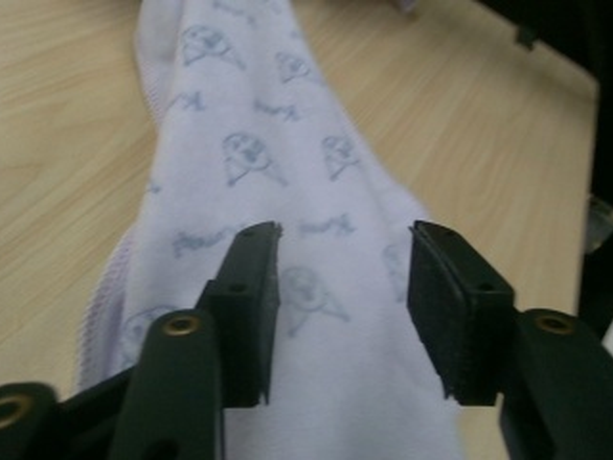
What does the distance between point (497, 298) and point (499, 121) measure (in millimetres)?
278

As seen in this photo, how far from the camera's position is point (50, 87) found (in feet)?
0.625

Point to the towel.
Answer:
(282, 144)

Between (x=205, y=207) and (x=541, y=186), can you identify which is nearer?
(x=205, y=207)

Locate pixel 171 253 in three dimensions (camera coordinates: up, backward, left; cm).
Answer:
(-0.8, -13.7, 4.4)

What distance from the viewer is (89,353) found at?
0.417ft

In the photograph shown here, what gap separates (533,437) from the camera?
0.061 m

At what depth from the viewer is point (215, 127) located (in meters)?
0.168

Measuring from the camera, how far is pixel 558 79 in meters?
0.388

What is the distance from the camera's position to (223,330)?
0.072m

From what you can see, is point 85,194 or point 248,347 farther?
point 85,194

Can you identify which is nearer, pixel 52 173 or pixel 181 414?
pixel 181 414

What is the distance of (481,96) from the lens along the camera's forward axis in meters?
0.322

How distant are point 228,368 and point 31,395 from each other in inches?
1.15

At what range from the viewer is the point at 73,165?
0.172 metres

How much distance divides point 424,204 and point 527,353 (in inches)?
6.85

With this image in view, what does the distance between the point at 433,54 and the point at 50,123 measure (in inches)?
11.08

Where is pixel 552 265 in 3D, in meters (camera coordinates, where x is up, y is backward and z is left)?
(-0.020, -0.236, -0.140)
